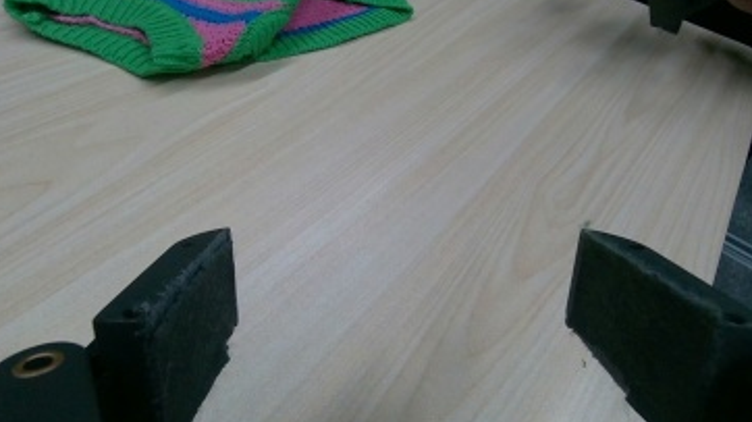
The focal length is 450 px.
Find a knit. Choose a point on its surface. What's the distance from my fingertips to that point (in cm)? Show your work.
Where the fingertips would meet: pixel (402, 256), depth: about 11.4 cm
Knit: pixel (160, 23), depth: about 23.8 cm
Forward = object depth - fingertip depth = 23.8 - 11.4 = 12.4 cm
Right of the fingertips: about -11.7 cm
Down from the fingertips: about -11.5 cm
Distance = sqrt(forward^2 + right^2 + down^2) = sqrt(12.4^2 + (-11.7)^2 + (-11.5)^2) = 20.6 cm
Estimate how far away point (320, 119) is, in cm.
23.0
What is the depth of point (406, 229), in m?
0.192
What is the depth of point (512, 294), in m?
0.179
